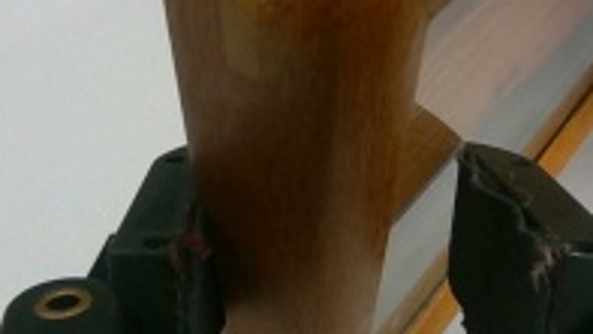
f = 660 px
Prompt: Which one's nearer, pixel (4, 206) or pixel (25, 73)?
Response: Pixel (4, 206).

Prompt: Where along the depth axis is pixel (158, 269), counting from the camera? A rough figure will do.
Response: Roughly 73 millimetres.

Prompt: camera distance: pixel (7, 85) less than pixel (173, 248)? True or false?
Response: False.

